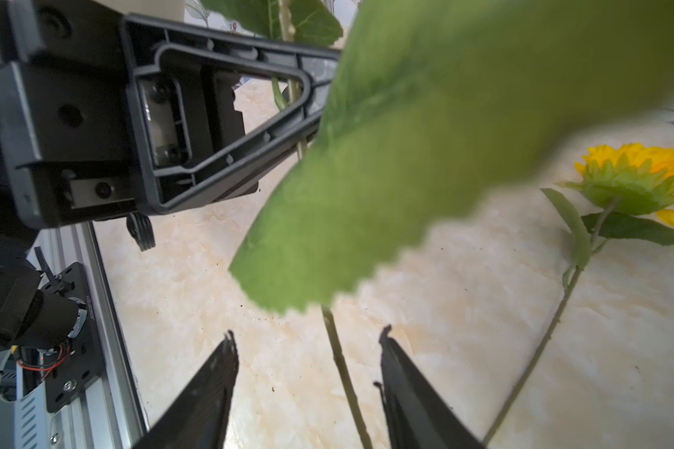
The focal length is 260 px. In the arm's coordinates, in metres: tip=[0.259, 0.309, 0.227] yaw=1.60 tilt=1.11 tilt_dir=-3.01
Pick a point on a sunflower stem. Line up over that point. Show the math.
Sunflower stem: at (608, 210)
Spot straight below the gripper: (353, 395)
Error right in the picture ≈ 0.292 m
Error up in the picture ≈ 0.152 m
Picture right, in the arm's axes = (cos(yaw), sin(yaw)) = (cos(1.60), sin(1.60)) = (-0.029, 1.000)
Picture up, in the arm's axes = (-sin(yaw), cos(yaw)) = (-1.000, -0.029)
Move = error right × picture right + error up × picture up = 0.292 × (-0.029, 1.000) + 0.152 × (-1.000, -0.029) = (-0.160, 0.288) m
Target = tip + move = (0.259, 0.309) + (-0.160, 0.288) = (0.099, 0.597) m
Length of the move = √((-0.160)² + 0.288²) = 0.329 m
Lined up before moving (within 0.02 m)? 0.329 ≥ 0.02, so no
